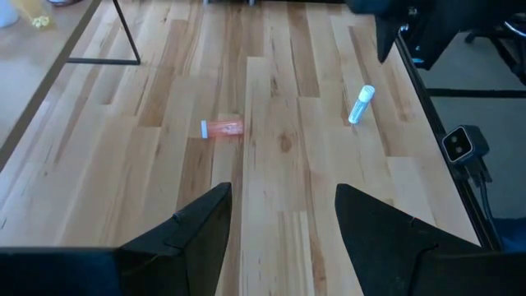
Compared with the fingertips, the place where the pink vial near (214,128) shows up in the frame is higher.
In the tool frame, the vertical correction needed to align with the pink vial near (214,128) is 0.06 m down.
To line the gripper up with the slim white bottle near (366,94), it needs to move 0.14 m to the right.
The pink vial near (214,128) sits 0.33 m from the gripper's fingertips.
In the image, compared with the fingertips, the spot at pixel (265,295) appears lower.
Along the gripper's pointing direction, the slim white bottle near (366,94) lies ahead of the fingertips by 0.30 m.
